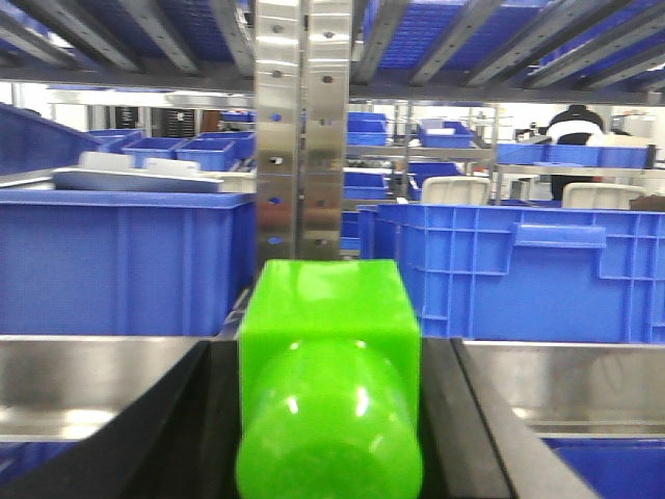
distance camera pixel (638, 278)
Answer in a sentence.

From the lens, pixel (638, 278) is about 54.4 cm away.

Find the depth of pixel (330, 295). Answer in a sentence.

The camera depth at pixel (330, 295) is 9.6 cm.

the depth at pixel (23, 240)? Answer in a sentence.

The distance from the camera to pixel (23, 240) is 50.9 cm.

distance pixel (330, 295) and pixel (638, 278)
Answer in a sentence.

The 3D distance between pixel (330, 295) and pixel (638, 278) comes to 56.2 cm.

Where along the depth axis is pixel (301, 422), counting from the camera? Answer in a sentence.

Measured from the camera, pixel (301, 422) is 7.3 cm away.

Tell me how far into the scene pixel (160, 190) sits, measured from the camera. Answer in a sentence.

The camera is separated from pixel (160, 190) by 62.5 cm.

